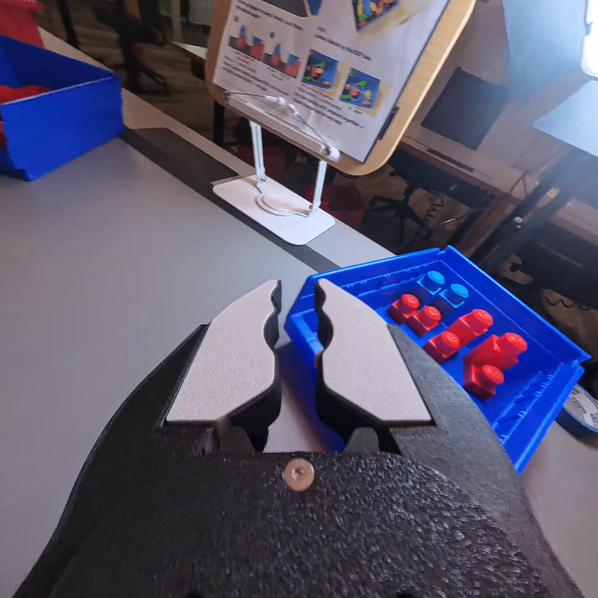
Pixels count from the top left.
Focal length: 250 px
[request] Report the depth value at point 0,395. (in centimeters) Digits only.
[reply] 20.6
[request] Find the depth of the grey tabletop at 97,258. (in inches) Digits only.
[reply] 12.6
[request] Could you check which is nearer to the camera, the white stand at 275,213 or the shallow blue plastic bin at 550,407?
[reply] shallow blue plastic bin
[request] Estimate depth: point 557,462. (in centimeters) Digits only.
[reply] 34.8
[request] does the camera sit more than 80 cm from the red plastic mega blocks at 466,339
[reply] No
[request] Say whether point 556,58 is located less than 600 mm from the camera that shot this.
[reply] Yes
